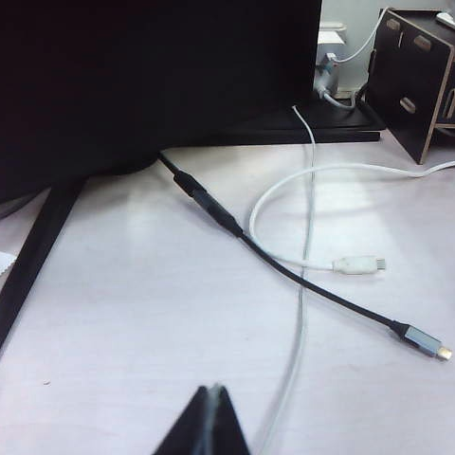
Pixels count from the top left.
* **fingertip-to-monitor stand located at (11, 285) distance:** 0.250 meters
